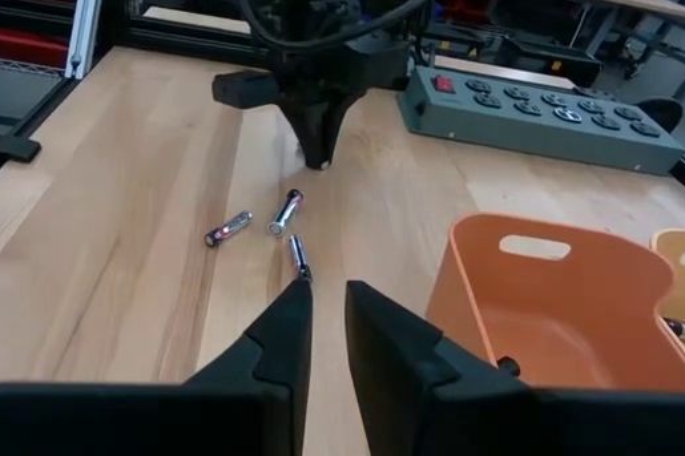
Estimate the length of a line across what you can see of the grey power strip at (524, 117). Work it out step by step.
Physical span: about 33.2 cm
Edges: (398, 95), (681, 146)
Span in the image = sqrt((681 - 398)^2 + (146 - 95)^2) = 288 px
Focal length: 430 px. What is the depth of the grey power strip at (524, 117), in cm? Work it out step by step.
Depth = focal length * physical span / span in the image = 430 * 33.2 / 288 = 49.6 cm
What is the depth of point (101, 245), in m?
0.30
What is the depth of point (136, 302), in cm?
26.8
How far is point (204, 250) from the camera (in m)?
0.31
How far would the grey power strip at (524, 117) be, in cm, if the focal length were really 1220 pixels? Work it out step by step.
Depth = focal length * physical span / span in the image = 1220 * 33.2 / 288 = 140.6 cm
